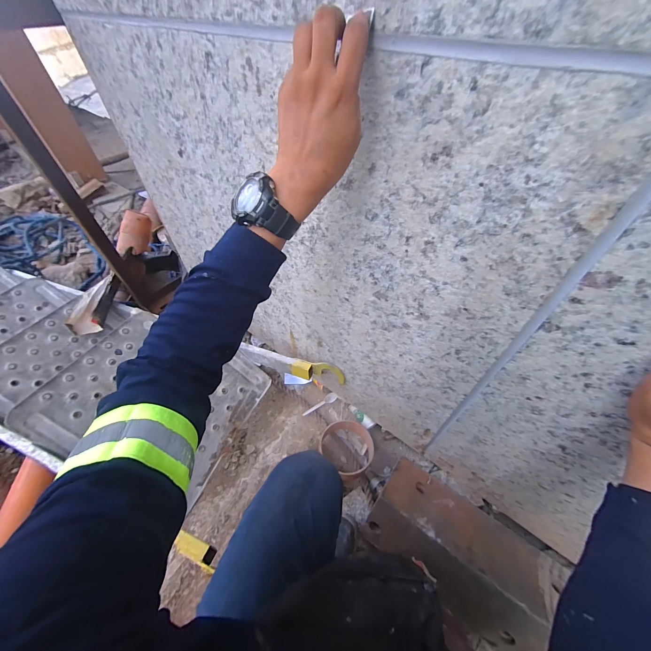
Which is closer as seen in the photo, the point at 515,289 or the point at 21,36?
the point at 515,289

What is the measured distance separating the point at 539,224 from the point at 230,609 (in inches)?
23.49

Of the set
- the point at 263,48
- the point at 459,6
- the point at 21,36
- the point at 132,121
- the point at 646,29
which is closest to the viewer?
the point at 646,29

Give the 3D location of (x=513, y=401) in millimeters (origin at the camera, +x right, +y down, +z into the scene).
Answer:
(303, 122, 459)

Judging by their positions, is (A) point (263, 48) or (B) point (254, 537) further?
(B) point (254, 537)

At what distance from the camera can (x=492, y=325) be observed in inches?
15.50

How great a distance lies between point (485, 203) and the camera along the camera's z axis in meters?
0.305

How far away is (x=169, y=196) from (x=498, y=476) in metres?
1.070

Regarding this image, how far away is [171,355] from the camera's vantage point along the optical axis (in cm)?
27.5

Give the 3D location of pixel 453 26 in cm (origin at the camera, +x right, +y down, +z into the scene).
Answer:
(10.6, -24.9, 23.7)

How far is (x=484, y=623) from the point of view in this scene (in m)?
0.594

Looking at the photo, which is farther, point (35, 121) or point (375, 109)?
point (35, 121)

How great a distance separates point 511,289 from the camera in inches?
13.58

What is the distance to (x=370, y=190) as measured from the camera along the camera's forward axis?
1.255 ft

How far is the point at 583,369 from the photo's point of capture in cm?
35.2

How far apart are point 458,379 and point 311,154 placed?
42.9 cm

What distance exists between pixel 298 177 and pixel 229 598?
53.5cm

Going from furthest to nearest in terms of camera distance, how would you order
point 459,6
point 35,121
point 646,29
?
1. point 35,121
2. point 459,6
3. point 646,29

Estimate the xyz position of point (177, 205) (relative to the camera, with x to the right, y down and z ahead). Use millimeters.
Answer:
(-413, -334, 794)

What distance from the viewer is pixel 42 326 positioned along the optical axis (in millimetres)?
906

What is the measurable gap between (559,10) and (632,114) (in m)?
0.090

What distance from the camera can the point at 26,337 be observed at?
87.3cm

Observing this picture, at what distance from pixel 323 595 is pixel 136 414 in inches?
12.13
